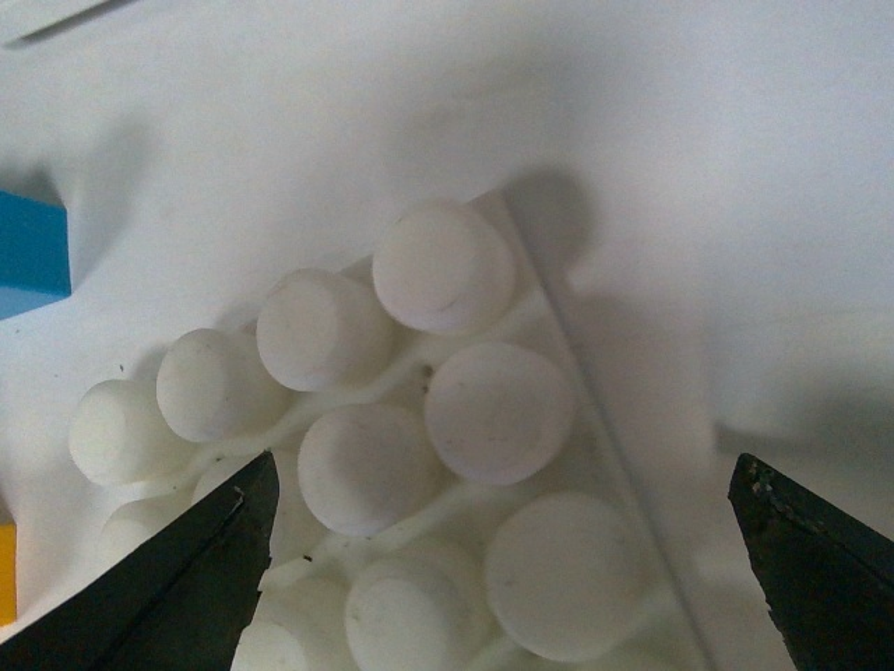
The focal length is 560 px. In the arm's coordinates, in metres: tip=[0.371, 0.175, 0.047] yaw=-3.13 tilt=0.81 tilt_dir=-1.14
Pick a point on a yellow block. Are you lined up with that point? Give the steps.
Yellow block: at (7, 530)
Going straight down, the gripper lands at: (494, 466)
Error right in the picture ~ -0.189 m
Error up in the picture ~ -0.027 m
Picture right, in the arm's axes = (cos(yaw), sin(yaw)) = (cos(-3.13), sin(-3.13)) = (-1.000, -0.012)
Picture up, in the arm's axes = (-sin(yaw), cos(yaw)) = (0.012, -1.000)
Move = error right * picture right + error up * picture up = -0.189 * (-1.000, -0.012) + (-0.027) * (0.012, -1.000) = (0.189, 0.029) m
New position = tip + move = (0.371, 0.175) + (0.189, 0.029) = (0.560, 0.204) m
Distance to move = sqrt(0.189**2 + 0.029**2) = 0.191 m
Lined up (within 0.02 m)? 0.191 >= 0.02, so no
